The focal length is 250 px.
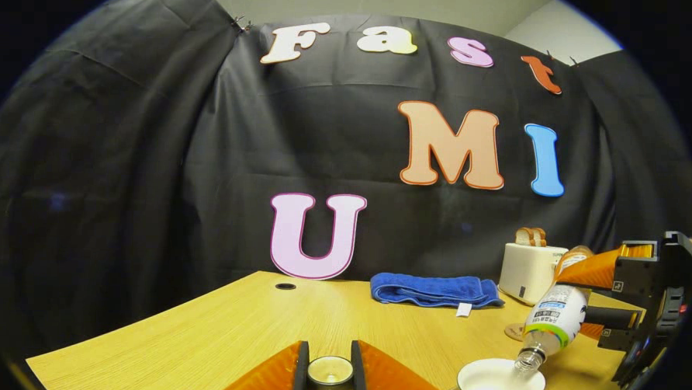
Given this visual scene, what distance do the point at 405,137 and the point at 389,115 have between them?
0.326ft

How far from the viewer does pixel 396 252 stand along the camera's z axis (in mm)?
694

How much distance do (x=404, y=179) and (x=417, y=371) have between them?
0.58m

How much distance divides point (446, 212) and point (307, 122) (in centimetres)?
53.9

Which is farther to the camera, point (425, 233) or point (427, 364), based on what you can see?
point (425, 233)

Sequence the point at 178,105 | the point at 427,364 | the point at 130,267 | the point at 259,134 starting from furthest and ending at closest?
the point at 259,134 → the point at 178,105 → the point at 130,267 → the point at 427,364

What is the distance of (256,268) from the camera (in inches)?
27.80

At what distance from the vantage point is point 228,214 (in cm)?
71.6

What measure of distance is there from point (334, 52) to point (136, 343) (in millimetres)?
1094

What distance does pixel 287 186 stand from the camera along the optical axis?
2.505 feet

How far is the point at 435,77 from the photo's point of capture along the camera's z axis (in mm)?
763

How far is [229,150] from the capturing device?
75.4cm

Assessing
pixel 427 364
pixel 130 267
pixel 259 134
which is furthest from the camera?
pixel 259 134

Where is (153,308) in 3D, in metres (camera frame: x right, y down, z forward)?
(-0.540, 0.335, 0.472)

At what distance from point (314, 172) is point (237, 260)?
398 millimetres

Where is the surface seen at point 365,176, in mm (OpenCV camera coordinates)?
(57, -62, 736)

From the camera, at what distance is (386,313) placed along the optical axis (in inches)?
16.76

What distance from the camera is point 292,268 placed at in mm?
691

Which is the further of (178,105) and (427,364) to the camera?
(178,105)

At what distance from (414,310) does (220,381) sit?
40.1 centimetres

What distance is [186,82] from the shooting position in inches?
24.89

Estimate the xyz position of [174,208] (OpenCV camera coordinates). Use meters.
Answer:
(-0.510, 0.026, 0.615)

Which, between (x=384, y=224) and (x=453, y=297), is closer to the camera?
(x=453, y=297)
